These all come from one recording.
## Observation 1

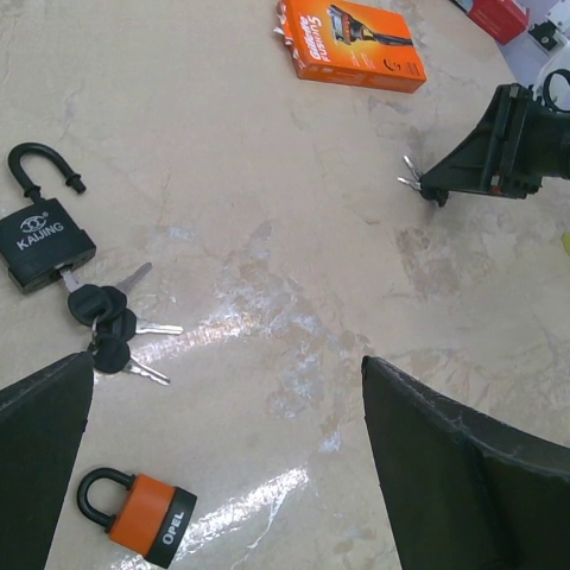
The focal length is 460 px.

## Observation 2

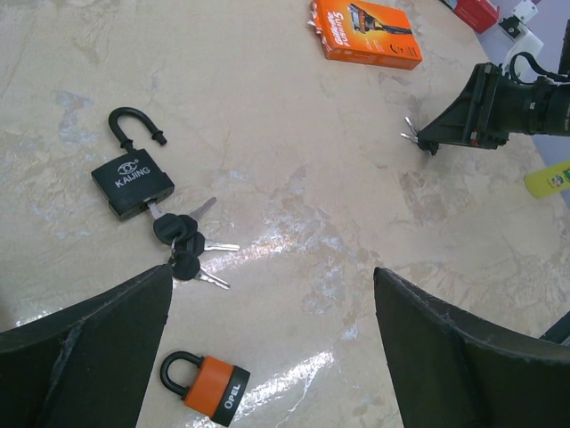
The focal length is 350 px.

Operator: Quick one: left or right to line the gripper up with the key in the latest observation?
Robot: left
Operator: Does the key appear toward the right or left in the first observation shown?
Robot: left
